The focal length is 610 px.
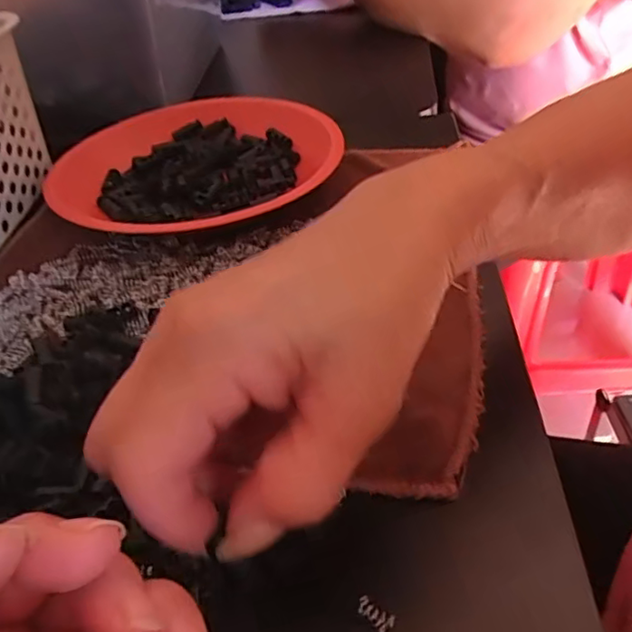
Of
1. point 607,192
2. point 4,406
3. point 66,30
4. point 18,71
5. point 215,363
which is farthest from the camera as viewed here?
point 66,30

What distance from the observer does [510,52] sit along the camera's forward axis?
59.5 centimetres

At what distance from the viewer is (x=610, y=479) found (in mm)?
494

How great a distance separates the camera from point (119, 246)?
386mm

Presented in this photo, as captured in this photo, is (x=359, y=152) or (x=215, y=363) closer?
(x=215, y=363)

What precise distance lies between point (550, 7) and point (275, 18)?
35.2 cm

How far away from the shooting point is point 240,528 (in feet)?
0.565

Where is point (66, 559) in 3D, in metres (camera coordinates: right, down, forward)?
(-0.057, 0.056, 0.139)

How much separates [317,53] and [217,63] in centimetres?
12.4

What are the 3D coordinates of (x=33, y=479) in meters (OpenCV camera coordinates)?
(-0.112, 0.065, 0.242)

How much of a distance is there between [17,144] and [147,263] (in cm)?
9.2

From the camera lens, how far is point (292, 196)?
13.90 inches

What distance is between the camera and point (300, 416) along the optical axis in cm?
17.2

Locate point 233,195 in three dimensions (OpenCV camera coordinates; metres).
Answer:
(-0.054, -0.079, 0.395)

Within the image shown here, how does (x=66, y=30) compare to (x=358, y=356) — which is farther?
(x=66, y=30)

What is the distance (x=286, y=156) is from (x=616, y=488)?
369 mm

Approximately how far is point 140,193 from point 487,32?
0.383 metres

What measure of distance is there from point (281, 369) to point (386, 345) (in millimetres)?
31

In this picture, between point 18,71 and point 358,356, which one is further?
point 18,71

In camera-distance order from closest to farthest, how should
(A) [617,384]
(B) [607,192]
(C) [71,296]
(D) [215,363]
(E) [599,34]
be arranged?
1. (D) [215,363]
2. (B) [607,192]
3. (C) [71,296]
4. (E) [599,34]
5. (A) [617,384]

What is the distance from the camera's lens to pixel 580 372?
1.044 metres

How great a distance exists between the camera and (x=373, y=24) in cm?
71.9

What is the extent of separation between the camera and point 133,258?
372mm
